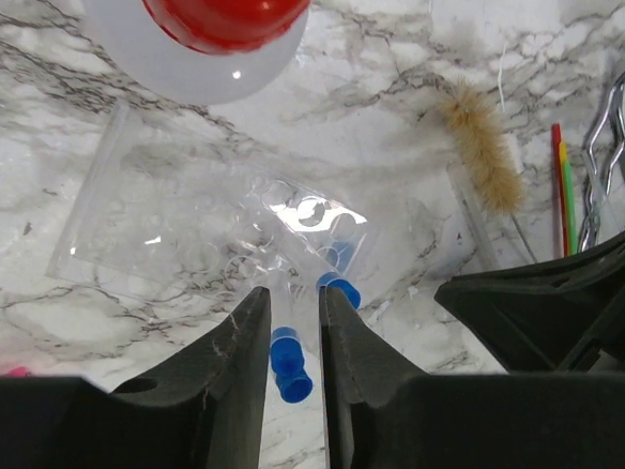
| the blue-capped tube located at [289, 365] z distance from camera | 18.3 centimetres. |
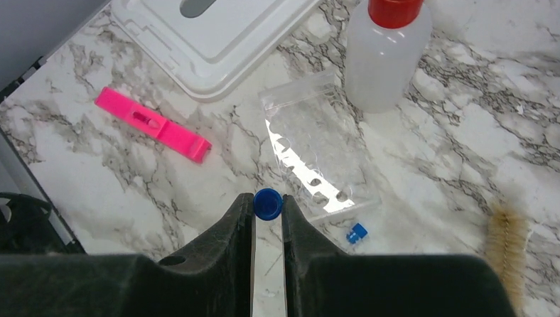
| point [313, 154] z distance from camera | 30.5 centimetres. |
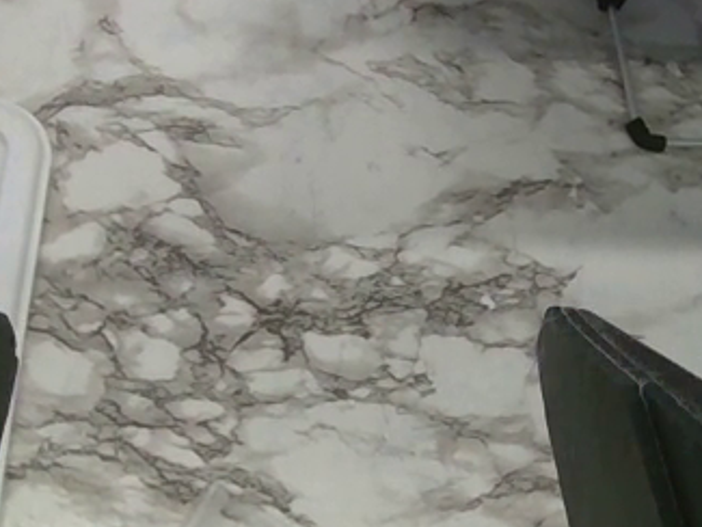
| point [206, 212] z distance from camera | 48.0 centimetres. |
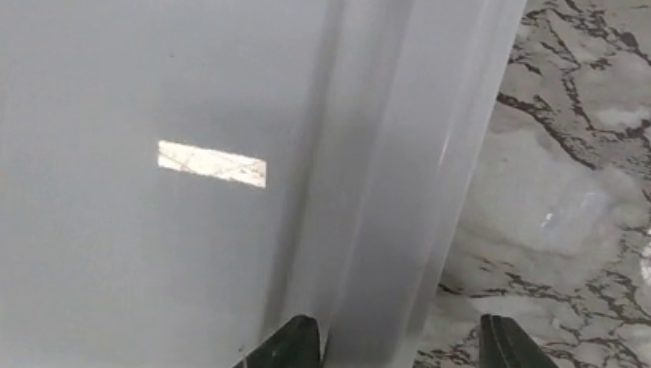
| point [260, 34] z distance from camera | 13.5 centimetres. |
